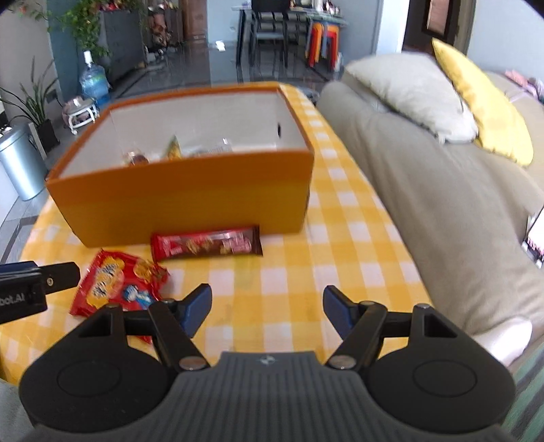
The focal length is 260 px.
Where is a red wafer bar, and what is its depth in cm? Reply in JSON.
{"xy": [237, 241], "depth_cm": 27.9}
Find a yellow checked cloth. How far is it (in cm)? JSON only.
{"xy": [267, 306], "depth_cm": 24.7}
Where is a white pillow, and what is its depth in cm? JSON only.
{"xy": [410, 82], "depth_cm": 55.6}
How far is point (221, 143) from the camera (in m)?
0.429
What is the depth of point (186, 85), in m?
2.008
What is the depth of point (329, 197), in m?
0.355
